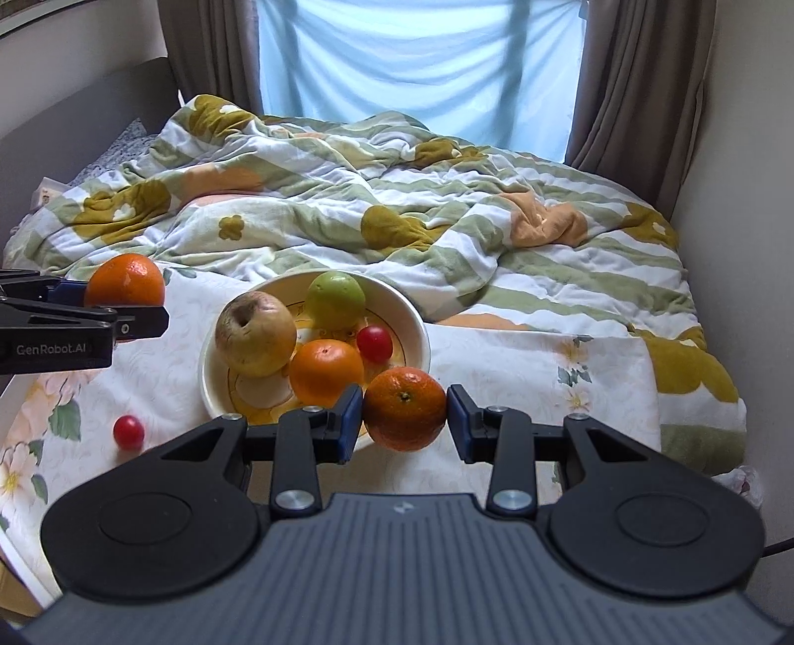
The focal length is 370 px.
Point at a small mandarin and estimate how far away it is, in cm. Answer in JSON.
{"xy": [405, 408], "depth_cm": 12.6}
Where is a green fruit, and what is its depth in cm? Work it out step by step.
Position in the image: (335, 300)
Opposite edges: (304, 303), (365, 303)
Apparent span = 365 - 304 = 61 px
Physical span ≈ 5.4 cm
Depth = focal length · physical span / apparent span = 370 · 5.4 / 61 = 32.8 cm
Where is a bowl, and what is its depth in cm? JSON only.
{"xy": [420, 327], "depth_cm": 31.1}
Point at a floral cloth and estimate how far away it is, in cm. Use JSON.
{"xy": [521, 357], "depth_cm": 33.8}
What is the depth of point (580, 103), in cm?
102.0
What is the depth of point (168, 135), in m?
0.908
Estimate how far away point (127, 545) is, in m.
0.036
